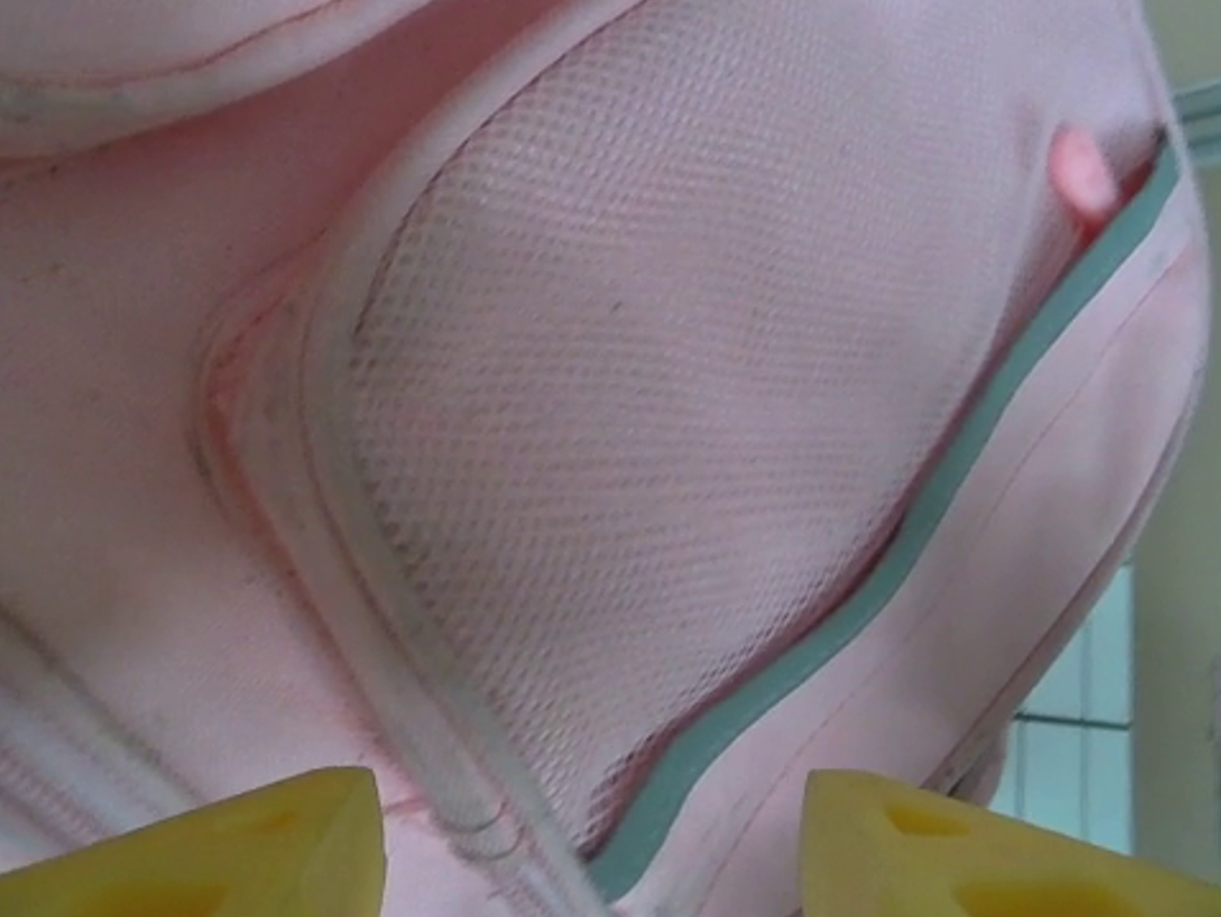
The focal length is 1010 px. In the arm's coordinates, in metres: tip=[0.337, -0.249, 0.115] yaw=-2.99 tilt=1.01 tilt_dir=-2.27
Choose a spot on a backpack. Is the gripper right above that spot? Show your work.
Backpack: at (540, 325)
Where the gripper would land: (440, 786)
Error right in the image ~ 0.003 m
Error up in the image ~ 0.049 m
Image right, in the arm's axes = (cos(yaw), sin(yaw)) = (cos(-2.99), sin(-2.99)) = (-0.989, -0.151)
Image up, in the arm's axes = (-sin(yaw), cos(yaw)) = (0.151, -0.989)
Move = error right * image right + error up * image up = 0.003 * (-0.989, -0.151) + 0.049 * (0.151, -0.989) = (0.004, -0.049) m
New position = tip + move = (0.337, -0.249) + (0.004, -0.049) = (0.341, -0.298) m
Distance to move = sqrt(0.004**2 + (-0.049)**2) = 0.049 m
Lined up (within 0.02 m)? 0.049 >= 0.02, so no
